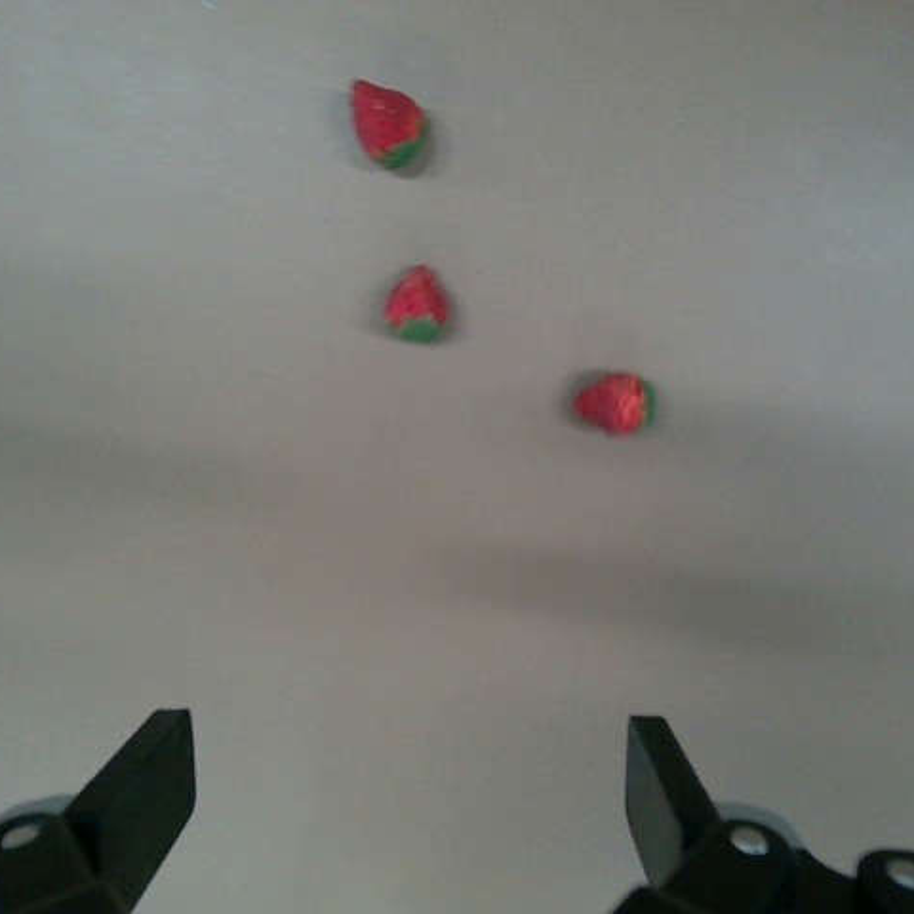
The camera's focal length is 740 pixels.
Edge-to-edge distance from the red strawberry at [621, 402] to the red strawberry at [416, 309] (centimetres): 7.6 centimeters
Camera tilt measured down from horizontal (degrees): 74 degrees
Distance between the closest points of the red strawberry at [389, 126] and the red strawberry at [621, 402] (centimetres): 13.7 centimeters
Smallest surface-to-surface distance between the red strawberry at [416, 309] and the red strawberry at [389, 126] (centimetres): 4.4 centimeters
